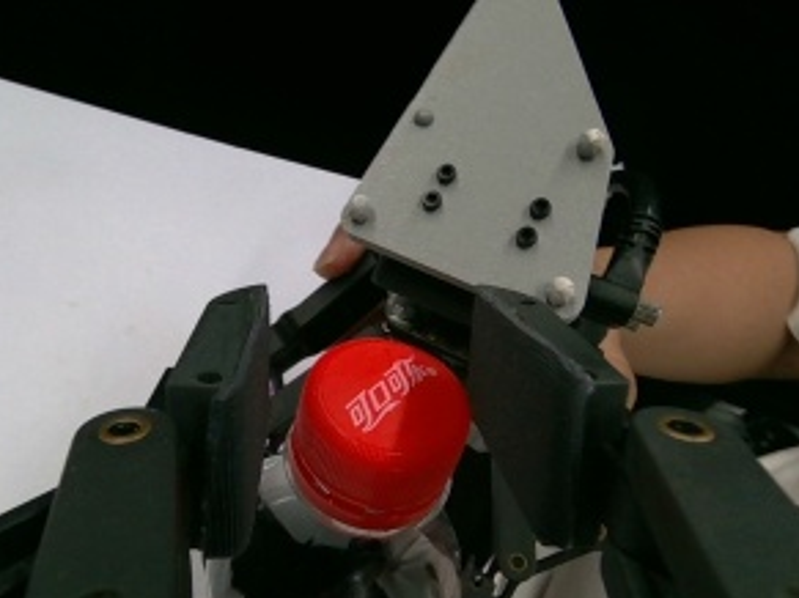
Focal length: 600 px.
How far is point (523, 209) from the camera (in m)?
0.132
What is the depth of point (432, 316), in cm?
17.7
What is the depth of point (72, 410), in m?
0.330
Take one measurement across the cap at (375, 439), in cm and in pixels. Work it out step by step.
True size: about 3.9 cm
Edges: (344, 532), (407, 345)
Size in pixels = sqrt((407 - 344)^2 + (532 - 345)^2) = 197 px
